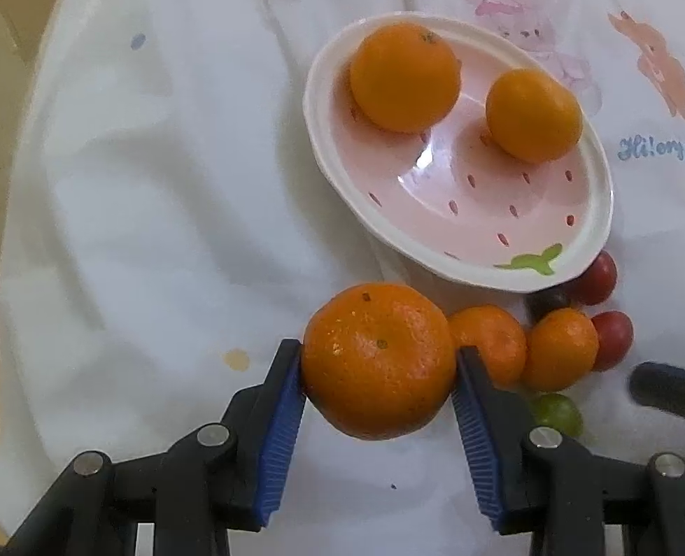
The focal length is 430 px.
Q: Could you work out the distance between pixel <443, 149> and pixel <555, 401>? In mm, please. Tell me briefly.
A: It's about 157 mm.
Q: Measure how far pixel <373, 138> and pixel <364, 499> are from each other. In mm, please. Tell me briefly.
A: They're about 185 mm apart.
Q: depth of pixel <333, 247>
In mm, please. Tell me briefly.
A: Somewhere near 203 mm.
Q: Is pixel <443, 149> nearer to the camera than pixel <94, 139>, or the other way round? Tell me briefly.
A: Pixel <94, 139> is in front.
